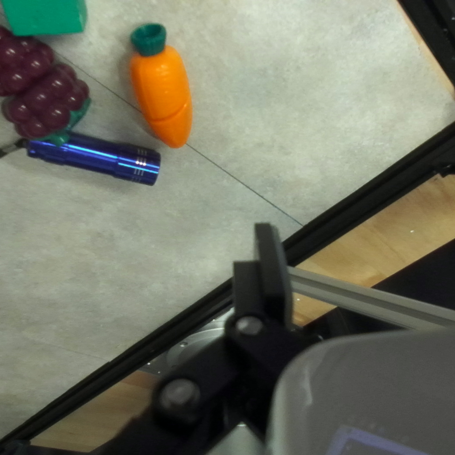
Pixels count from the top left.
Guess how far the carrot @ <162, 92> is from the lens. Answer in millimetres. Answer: 271 mm.
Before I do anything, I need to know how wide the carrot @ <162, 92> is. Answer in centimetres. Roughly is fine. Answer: 3 cm.
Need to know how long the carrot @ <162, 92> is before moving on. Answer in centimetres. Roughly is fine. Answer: 8 cm.
